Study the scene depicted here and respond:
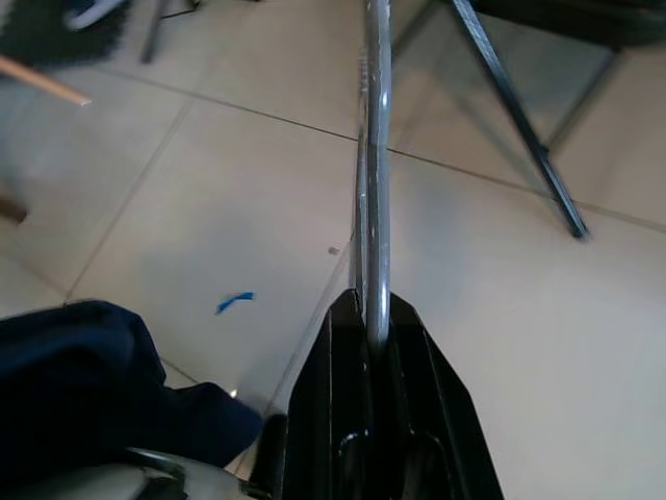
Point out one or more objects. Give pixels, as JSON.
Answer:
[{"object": "chrome rod", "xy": [372, 208]}]

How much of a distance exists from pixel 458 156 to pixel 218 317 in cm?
62.4

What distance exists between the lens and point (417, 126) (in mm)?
951

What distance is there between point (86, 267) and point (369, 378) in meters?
1.18

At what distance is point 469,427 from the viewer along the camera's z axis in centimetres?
6.6

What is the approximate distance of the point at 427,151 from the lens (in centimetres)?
92.5

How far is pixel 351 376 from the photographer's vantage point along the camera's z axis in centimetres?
7.0

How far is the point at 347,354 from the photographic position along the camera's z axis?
74 mm

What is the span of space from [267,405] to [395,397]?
822mm

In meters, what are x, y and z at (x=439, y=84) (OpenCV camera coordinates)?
(0.252, -0.369, 0.974)

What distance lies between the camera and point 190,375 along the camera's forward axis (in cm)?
88.9

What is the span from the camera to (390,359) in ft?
0.25

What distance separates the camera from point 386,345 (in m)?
0.08

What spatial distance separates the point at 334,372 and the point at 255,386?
834 millimetres

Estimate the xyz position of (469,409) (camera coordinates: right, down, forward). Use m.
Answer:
(0.023, 0.027, 0.068)
